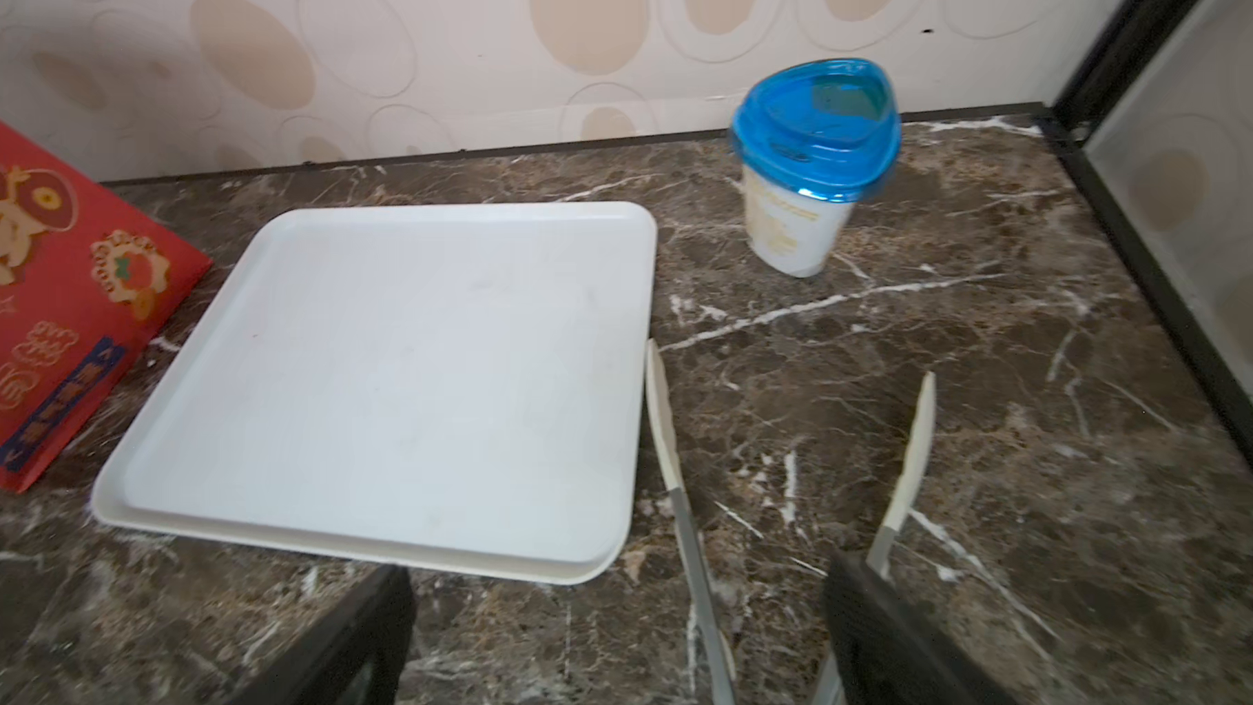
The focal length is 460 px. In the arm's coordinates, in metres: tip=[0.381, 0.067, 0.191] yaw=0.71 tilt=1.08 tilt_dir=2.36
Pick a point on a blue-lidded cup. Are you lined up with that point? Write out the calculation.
Blue-lidded cup: at (815, 127)
Going straight down, the gripper lands at: (670, 632)
Error right in the picture ≈ 0.105 m
Error up in the picture ≈ 0.222 m
Picture right, in the arm's axes = (cos(yaw), sin(yaw)) = (cos(0.71), sin(0.71)) = (0.758, 0.652)
Picture up, in the arm's axes = (-sin(yaw), cos(yaw)) = (-0.652, 0.758)
Move = error right × picture right + error up × picture up = 0.105 × (0.758, 0.652) + 0.222 × (-0.652, 0.758) = (-0.065, 0.237) m
Goal = tip + move = (0.381, 0.067) + (-0.065, 0.237) = (0.316, 0.304) m
Distance to move = √((-0.065)² + 0.237²) = 0.246 m
Lined up (within 0.02 m)? 0.246 ≥ 0.02, so no
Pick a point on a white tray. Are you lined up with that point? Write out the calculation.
White tray: at (393, 405)
Going straight down, the gripper lands at: (670, 632)
Error right in the picture ≈ -0.189 m
Error up in the picture ≈ 0.132 m
Picture right, in the arm's axes = (cos(yaw), sin(yaw)) = (cos(0.71), sin(0.71)) = (0.758, 0.652)
Picture up, in the arm's axes = (-sin(yaw), cos(yaw)) = (-0.652, 0.758)
Move = error right × picture right + error up × picture up = -0.189 × (0.758, 0.652) + 0.132 × (-0.652, 0.758) = (-0.229, -0.023) m
Goal = tip + move = (0.381, 0.067) + (-0.229, -0.023) = (0.152, 0.044) m
Distance to move = √((-0.229)² + (-0.023)²) = 0.230 m
Lined up (within 0.02 m)? 0.230 ≥ 0.02, so no
